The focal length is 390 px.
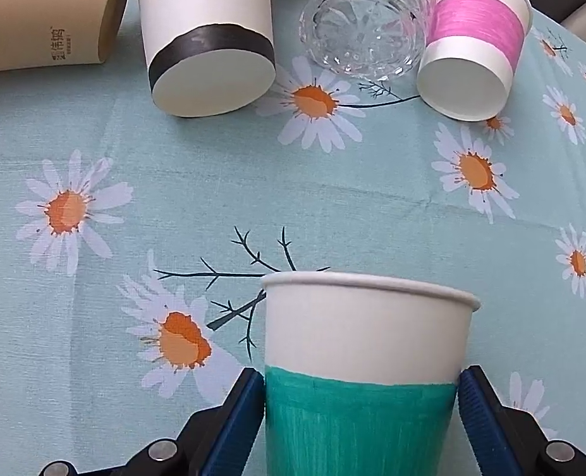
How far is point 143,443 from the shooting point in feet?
0.422

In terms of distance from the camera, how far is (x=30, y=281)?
0.448 ft

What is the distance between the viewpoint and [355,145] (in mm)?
198

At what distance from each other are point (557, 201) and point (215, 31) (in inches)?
9.64

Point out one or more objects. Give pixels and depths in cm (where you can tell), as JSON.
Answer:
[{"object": "tan cup", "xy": [33, 12]}, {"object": "pink-banded cup", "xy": [476, 43], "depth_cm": 17.8}, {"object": "black-banded cup", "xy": [204, 24], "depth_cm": 13.3}, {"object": "clear glass", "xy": [368, 19]}]

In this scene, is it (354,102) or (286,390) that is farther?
(354,102)

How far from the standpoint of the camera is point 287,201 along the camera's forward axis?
17.7cm

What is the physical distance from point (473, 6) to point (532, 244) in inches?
6.11

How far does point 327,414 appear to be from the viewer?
0.094 metres

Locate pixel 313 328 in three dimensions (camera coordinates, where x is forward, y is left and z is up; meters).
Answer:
(0.099, -0.005, -0.023)

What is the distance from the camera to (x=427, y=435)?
0.312 ft

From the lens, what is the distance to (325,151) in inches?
7.55

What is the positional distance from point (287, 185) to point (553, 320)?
0.178m

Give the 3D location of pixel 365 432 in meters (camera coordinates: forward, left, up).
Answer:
(0.091, -0.018, -0.050)

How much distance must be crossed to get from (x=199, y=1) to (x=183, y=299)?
120 millimetres

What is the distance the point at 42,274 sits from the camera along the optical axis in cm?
13.9

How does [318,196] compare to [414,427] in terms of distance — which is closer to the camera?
[414,427]

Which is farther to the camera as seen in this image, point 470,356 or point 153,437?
point 470,356
